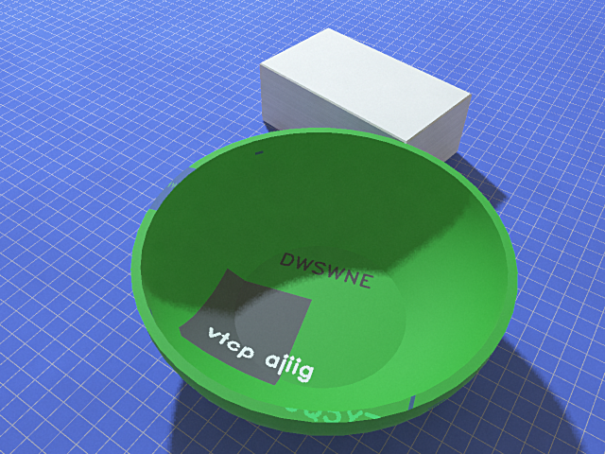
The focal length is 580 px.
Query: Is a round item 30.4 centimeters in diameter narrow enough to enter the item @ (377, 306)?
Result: nope
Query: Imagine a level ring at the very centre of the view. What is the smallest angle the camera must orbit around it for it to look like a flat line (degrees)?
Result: 46
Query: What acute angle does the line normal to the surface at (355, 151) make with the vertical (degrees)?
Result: 78
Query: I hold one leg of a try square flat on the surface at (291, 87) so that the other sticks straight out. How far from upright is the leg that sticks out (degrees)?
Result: 89
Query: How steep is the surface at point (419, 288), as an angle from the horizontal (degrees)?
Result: 34
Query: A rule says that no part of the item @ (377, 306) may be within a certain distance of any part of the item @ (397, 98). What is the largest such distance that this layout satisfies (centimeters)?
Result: 1.8
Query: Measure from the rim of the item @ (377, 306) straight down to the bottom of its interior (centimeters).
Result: 4.7
